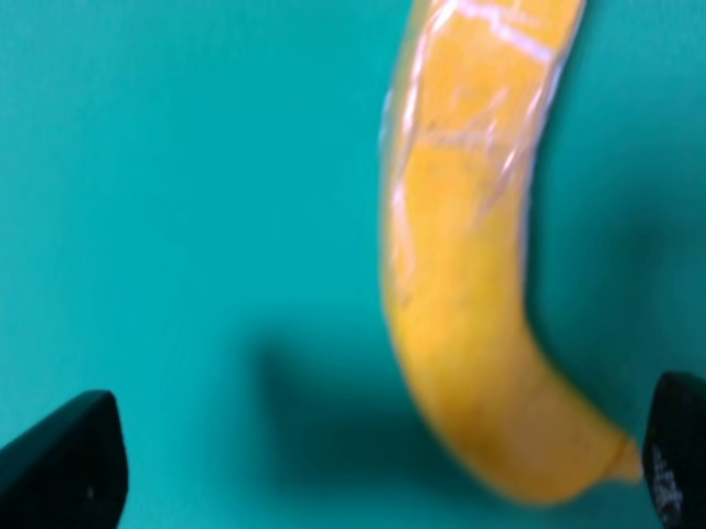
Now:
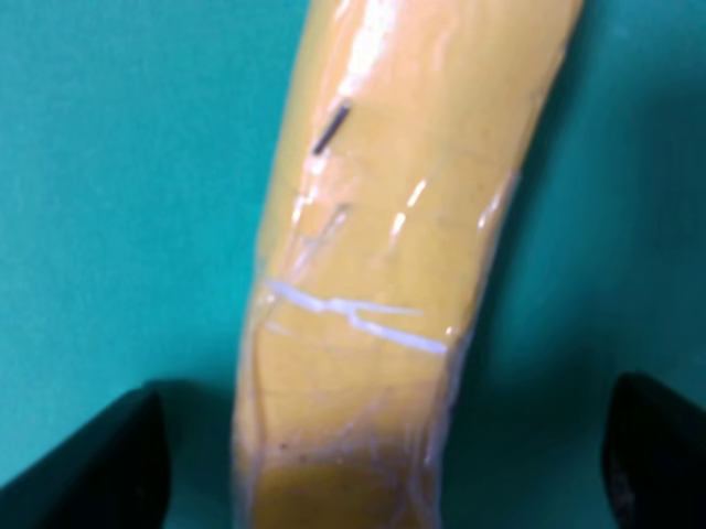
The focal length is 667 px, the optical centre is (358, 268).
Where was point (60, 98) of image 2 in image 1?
out of view
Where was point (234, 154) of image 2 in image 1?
out of view
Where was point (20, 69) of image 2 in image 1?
out of view
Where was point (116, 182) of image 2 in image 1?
out of view
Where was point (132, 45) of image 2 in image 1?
out of view
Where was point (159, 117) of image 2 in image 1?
out of view
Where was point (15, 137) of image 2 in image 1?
out of view
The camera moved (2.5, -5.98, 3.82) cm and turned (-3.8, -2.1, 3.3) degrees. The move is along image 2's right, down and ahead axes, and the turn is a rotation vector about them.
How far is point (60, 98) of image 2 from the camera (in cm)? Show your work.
Match in image 1: out of view, so can't triangulate
Depth ≈ 10.3 cm
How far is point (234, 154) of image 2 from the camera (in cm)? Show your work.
Match in image 1: out of view, so can't triangulate
Depth ≈ 10.7 cm
